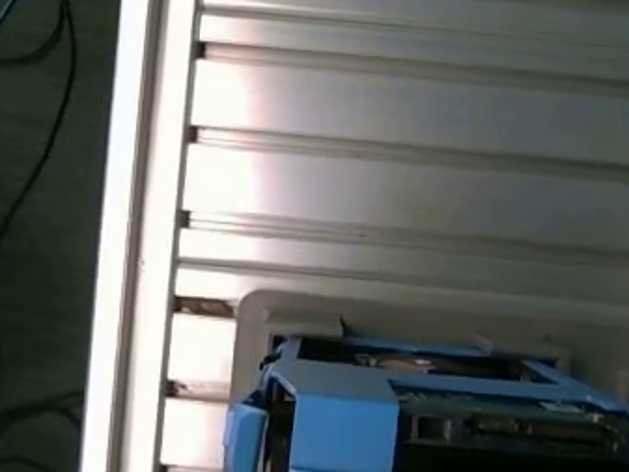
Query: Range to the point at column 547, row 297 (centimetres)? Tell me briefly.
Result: The distance between the lens and the point at column 547, row 297 is 34.4 cm.
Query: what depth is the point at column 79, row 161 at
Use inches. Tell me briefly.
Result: Measured from the camera, the point at column 79, row 161 is 46.8 in away.
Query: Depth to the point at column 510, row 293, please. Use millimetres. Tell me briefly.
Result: The estimated depth of the point at column 510, row 293 from the camera is 345 mm.
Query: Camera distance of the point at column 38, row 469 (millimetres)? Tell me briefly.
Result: The z-distance from the camera to the point at column 38, row 469 is 1201 mm.
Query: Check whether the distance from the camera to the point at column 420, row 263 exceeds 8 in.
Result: Yes.
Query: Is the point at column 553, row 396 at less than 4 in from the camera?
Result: No.
